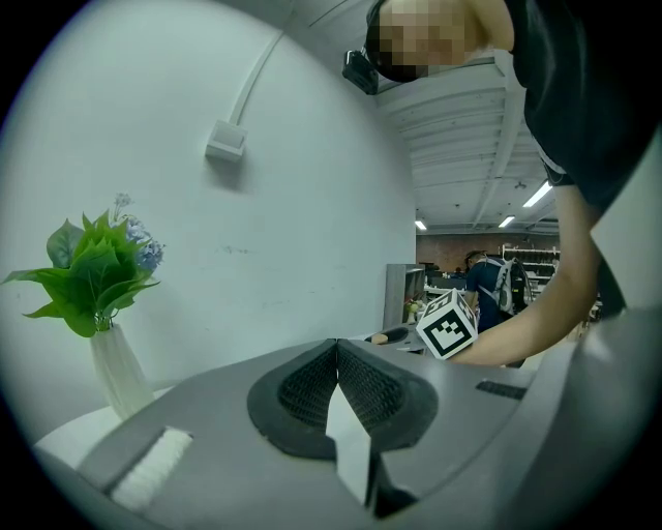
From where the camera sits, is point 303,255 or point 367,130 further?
point 367,130

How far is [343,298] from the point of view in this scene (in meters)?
0.704

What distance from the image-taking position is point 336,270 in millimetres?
657

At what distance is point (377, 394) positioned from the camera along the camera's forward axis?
66 mm

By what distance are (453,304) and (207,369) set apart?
528 mm

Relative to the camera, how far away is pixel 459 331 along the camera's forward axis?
6.59 inches

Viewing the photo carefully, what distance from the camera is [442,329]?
0.584ft

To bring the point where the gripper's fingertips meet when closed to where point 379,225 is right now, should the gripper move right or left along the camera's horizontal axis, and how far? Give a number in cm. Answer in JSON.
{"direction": "right", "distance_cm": 29.0}

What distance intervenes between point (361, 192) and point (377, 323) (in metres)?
0.835

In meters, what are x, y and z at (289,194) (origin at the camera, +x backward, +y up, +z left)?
(-0.461, 0.222, 0.138)

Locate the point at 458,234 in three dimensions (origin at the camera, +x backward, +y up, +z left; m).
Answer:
(-4.219, 0.961, -4.087)

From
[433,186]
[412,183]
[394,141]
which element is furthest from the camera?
[433,186]

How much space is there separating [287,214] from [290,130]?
309 millimetres

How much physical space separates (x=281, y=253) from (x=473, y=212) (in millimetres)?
5135

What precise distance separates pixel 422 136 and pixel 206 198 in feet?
7.351

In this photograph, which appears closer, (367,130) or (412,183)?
(367,130)

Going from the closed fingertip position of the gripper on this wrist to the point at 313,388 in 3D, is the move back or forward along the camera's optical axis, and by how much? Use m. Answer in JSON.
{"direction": "back", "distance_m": 0.032}

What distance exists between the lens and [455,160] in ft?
5.538

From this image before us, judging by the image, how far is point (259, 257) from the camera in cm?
40.3

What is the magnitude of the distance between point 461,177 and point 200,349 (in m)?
3.526

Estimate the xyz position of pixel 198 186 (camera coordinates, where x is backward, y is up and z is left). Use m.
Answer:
(-0.269, 0.176, 0.306)

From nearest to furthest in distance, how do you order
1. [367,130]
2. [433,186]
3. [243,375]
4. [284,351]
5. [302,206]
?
[243,375]
[284,351]
[302,206]
[367,130]
[433,186]

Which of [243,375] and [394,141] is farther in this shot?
[394,141]

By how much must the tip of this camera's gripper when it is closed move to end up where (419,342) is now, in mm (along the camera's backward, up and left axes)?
(-95, -65, -123)

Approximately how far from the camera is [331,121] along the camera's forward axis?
22.92 inches

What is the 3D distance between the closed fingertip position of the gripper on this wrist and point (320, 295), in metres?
0.483

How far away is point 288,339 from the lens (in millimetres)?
476
